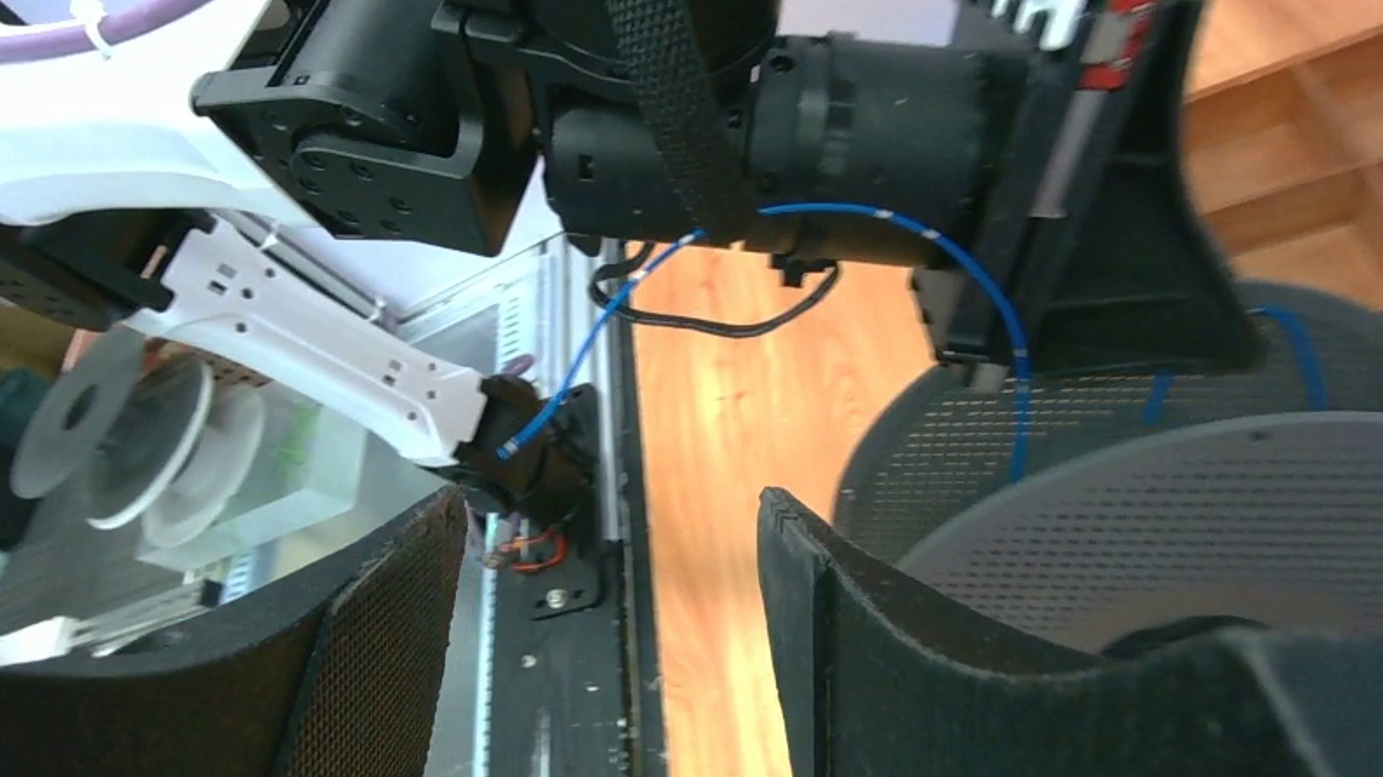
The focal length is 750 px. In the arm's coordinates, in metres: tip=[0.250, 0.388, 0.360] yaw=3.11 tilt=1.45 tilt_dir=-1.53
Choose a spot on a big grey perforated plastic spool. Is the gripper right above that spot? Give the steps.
Big grey perforated plastic spool: at (1216, 518)
Going straight down, the gripper lands at: (939, 739)
Offset right in the image: about 0.113 m
Offset up in the image: about 0.011 m
Image right, in the arm's axes = (cos(yaw), sin(yaw)) = (cos(3.11), sin(3.11)) = (-1.000, 0.032)
Image up, in the arm's axes = (-sin(yaw), cos(yaw)) = (-0.032, -1.000)
Move = offset right * image right + offset up * image up = 0.113 * (-1.000, 0.032) + 0.011 * (-0.032, -1.000) = (-0.113, -0.007) m
Target = tip + move = (0.250, 0.388) + (-0.113, -0.007) = (0.137, 0.381) m
Length of the move = sqrt((-0.113)^2 + (-0.007)^2) = 0.113 m
Lined up (within 0.02 m)? 0.113 >= 0.02, so no
